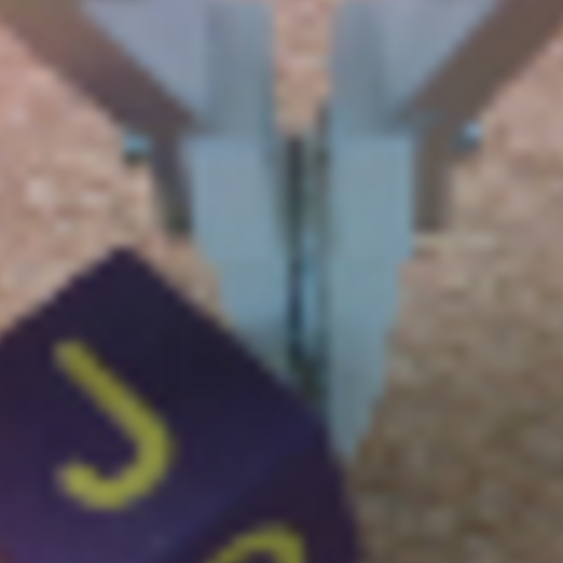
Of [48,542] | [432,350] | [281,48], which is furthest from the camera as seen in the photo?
[281,48]

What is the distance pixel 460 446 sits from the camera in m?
0.19

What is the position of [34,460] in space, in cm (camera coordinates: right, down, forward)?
(-2.5, 1.8, 14.7)

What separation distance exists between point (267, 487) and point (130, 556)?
1.5 centimetres

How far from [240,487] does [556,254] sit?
0.09 meters

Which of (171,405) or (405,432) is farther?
(405,432)

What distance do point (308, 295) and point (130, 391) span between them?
3.49 inches

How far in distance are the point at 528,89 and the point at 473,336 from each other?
52 millimetres

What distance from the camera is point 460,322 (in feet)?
0.67

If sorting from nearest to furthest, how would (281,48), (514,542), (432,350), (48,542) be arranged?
(48,542) → (514,542) → (432,350) → (281,48)

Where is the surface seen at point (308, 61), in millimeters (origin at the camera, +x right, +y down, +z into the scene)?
(5, -36, 242)

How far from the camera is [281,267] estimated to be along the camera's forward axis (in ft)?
0.73

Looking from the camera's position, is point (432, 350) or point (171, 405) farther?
point (432, 350)

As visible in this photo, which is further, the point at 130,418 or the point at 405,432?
the point at 405,432

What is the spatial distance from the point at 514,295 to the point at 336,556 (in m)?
0.06

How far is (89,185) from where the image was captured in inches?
8.98

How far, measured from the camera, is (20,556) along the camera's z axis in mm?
141

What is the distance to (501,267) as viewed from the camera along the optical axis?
0.687 ft

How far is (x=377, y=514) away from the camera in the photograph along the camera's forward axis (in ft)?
0.60

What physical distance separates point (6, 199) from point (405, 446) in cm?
7.7

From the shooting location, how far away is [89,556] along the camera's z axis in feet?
0.46

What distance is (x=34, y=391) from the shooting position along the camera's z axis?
0.15 meters

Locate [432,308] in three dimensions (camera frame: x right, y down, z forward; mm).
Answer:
(22, 4, 205)
